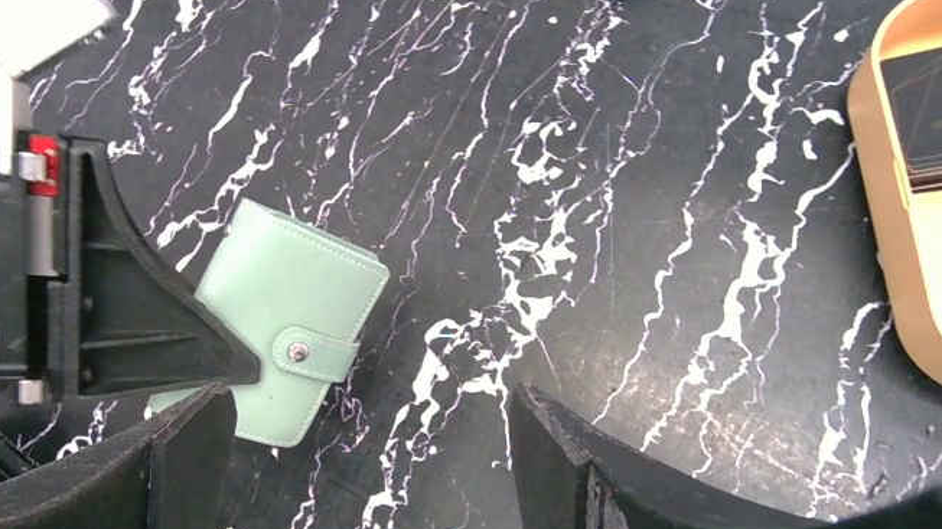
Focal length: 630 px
<question>Is the tan tray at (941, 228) right of the gripper or left of it? Reply in plain English.</question>
<answer>Right, I think.</answer>
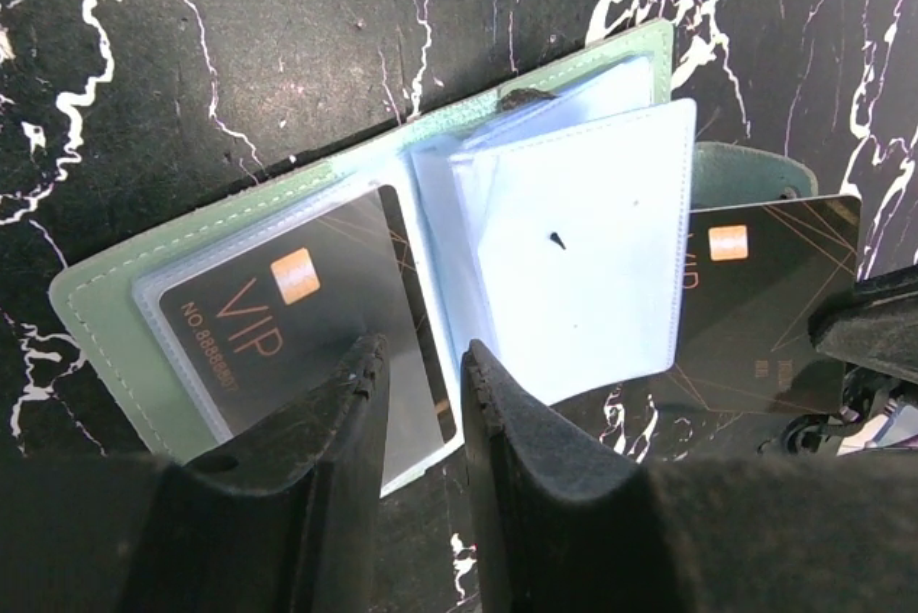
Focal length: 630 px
<question>Is the dark card at (270, 312) right of the gripper or left of it? Reply in plain English.</question>
<answer>Left, I think.</answer>
